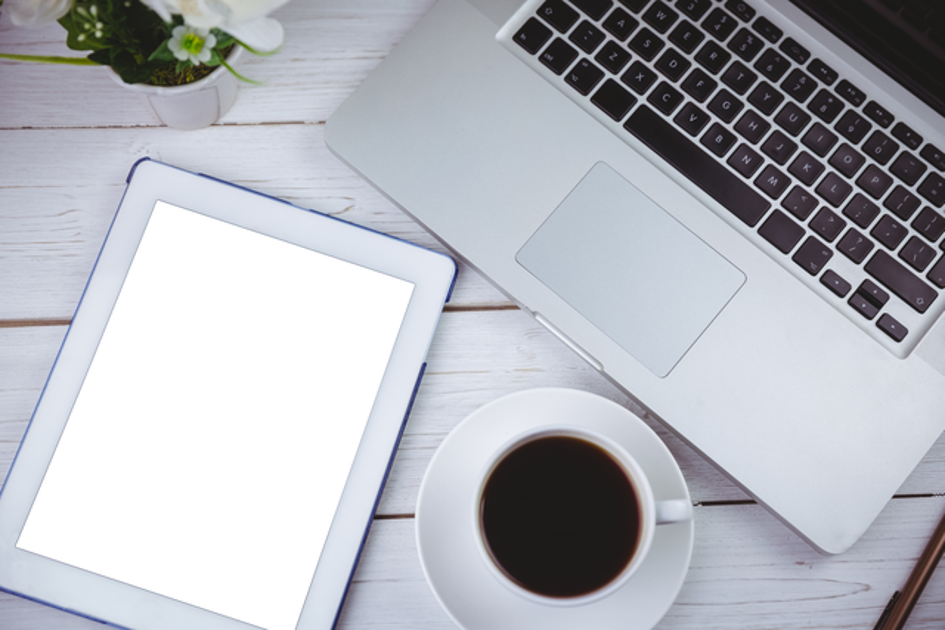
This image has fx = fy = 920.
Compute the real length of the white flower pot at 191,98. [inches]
2.7 inches

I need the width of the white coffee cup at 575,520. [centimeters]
11.5 centimeters

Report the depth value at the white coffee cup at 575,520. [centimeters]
49.2 centimeters

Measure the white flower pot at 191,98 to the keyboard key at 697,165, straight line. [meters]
0.278 meters

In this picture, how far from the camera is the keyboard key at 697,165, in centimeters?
50.0 centimeters

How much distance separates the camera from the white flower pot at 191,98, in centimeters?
50.2 centimeters

